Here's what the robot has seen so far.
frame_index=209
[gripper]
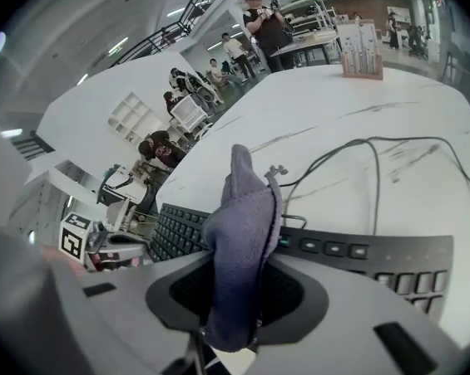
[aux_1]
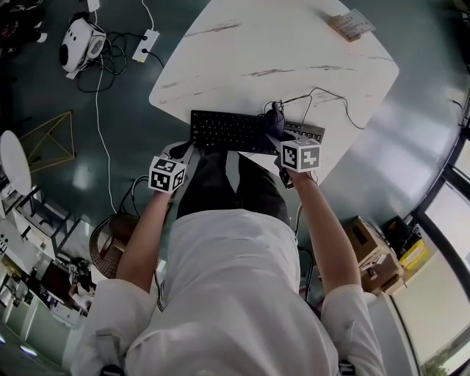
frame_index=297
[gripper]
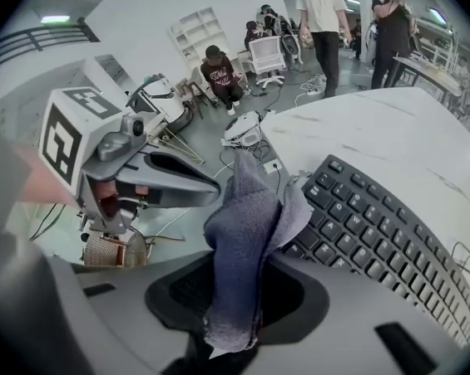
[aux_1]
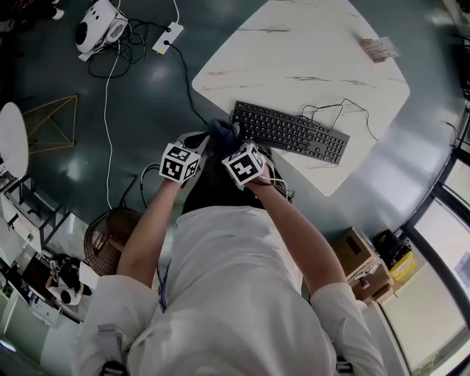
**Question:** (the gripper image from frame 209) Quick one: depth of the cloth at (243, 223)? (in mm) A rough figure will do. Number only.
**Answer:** 85

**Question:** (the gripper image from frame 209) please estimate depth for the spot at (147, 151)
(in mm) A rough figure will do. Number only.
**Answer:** 1852

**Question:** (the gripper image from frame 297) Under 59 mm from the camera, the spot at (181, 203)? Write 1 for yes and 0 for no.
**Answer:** 0

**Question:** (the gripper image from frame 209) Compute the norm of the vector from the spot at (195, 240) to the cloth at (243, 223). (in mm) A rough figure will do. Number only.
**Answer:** 109

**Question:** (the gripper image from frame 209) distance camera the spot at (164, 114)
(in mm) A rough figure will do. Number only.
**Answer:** 2854

